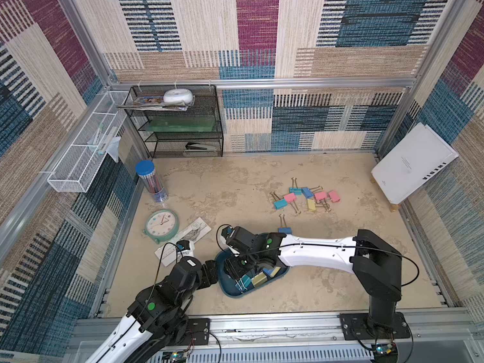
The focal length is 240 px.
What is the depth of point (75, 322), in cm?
76.6
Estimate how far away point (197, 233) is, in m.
0.956
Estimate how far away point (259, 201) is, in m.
1.051
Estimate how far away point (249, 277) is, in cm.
82.8
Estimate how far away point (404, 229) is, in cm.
97.2
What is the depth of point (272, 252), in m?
0.597
